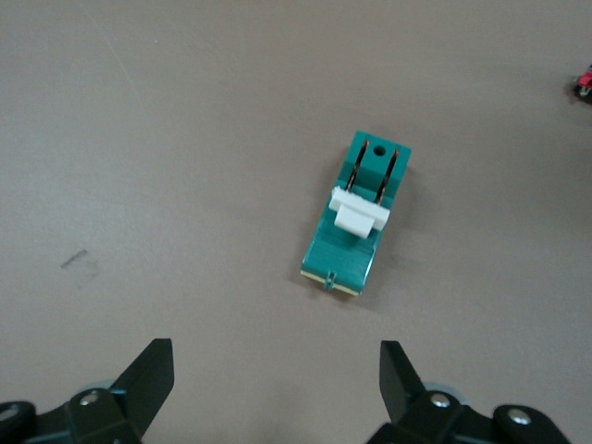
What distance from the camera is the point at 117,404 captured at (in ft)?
0.360

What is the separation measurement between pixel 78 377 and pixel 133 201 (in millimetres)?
129

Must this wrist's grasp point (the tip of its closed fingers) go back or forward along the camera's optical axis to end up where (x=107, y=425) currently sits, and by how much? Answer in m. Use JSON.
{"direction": "back", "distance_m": 0.074}

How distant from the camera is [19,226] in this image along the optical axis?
27.0 centimetres

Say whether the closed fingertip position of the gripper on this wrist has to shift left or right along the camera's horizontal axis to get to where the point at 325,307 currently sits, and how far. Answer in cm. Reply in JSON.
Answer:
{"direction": "right", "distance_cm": 2.9}

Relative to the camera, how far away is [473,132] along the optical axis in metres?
0.314

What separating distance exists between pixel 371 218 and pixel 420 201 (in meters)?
0.082

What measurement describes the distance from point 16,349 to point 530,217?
38.7 centimetres

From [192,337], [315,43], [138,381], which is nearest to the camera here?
[138,381]

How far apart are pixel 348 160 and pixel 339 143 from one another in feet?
0.218

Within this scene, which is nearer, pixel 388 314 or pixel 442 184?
pixel 388 314

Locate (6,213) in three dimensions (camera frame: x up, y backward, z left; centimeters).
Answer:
(1.0, -27.4, 22.6)

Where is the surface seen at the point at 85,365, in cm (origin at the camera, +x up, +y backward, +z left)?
(-9.3, -23.5, 14.1)

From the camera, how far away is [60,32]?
1.135 feet

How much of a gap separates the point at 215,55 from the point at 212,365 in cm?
27.6

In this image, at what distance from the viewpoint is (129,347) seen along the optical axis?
240mm

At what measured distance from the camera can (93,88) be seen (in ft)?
1.055

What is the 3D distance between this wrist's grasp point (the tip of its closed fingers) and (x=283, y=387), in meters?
0.081

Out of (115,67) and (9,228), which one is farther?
(115,67)

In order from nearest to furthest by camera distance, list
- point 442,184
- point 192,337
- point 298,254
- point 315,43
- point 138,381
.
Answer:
point 138,381
point 192,337
point 298,254
point 442,184
point 315,43

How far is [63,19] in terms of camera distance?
353 mm

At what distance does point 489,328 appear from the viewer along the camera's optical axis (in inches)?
9.85

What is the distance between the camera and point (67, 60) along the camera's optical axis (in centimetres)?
33.3

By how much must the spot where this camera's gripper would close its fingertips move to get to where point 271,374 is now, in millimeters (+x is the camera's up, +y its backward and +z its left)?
(-36, -72, 8)

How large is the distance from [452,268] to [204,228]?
0.189 meters

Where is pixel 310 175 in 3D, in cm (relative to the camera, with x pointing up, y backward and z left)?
(4.1, -29.4, -0.9)

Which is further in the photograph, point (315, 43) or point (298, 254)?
point (315, 43)
